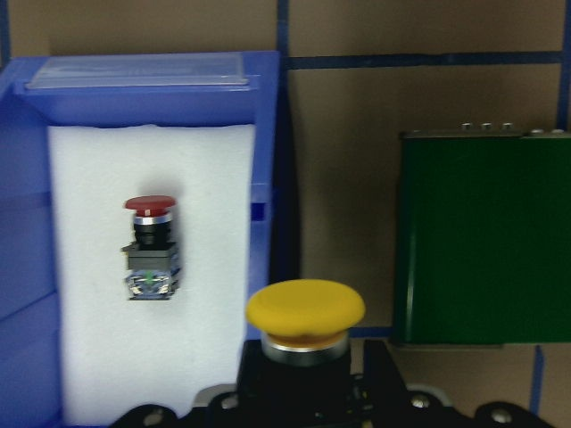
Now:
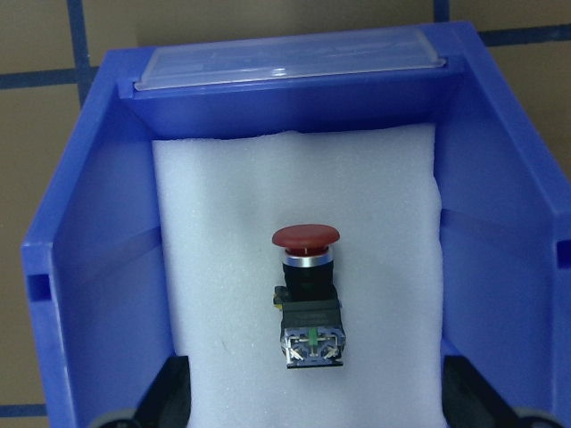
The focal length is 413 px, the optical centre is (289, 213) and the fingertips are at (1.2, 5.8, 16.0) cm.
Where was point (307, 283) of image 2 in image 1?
[147, 236]
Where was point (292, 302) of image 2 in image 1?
[135, 251]
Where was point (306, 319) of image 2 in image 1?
[143, 264]
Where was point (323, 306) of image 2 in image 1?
[156, 254]
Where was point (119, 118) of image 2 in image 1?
[15, 108]
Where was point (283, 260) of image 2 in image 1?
[133, 220]
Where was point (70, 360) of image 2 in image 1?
out of view
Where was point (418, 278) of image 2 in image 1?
[239, 234]
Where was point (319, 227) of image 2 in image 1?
[160, 197]
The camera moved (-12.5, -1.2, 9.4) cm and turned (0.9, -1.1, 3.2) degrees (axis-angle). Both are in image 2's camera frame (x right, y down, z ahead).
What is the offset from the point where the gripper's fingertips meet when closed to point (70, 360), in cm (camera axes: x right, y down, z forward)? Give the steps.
In image 1: out of view, so can't triangulate
Depth: about 16.8 cm
Right of the camera = (x - centre x) * depth / focal length = (70 - 289) * 16.8 / 413 = -8.9 cm
Down from the camera = (y - centre y) * depth / focal length = (360 - 213) * 16.8 / 413 = 6.0 cm
Offset = (right, down, depth) - fingertips = (-8.9, 6.0, 16.8) - (1.2, 5.8, 16.0) = (-10.1, 0.2, 0.8) cm
Between the fingers? no
